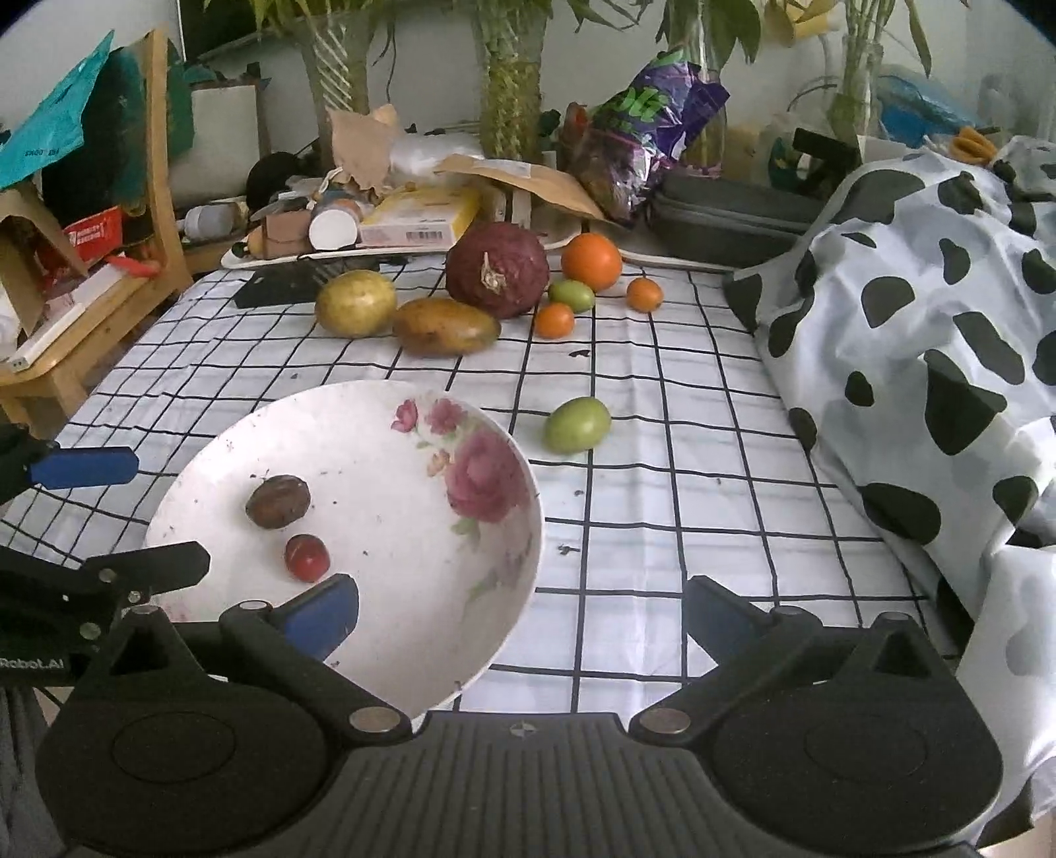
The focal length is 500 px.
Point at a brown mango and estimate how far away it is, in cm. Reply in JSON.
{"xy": [445, 325], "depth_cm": 32.1}
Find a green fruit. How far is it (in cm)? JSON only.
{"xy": [577, 424], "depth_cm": 26.4}
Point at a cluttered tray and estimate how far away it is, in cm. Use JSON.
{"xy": [396, 228], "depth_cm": 46.2}
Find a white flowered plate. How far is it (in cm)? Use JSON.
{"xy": [501, 581], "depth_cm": 20.4}
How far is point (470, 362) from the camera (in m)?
0.34
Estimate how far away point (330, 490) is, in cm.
25.3
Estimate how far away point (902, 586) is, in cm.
20.2
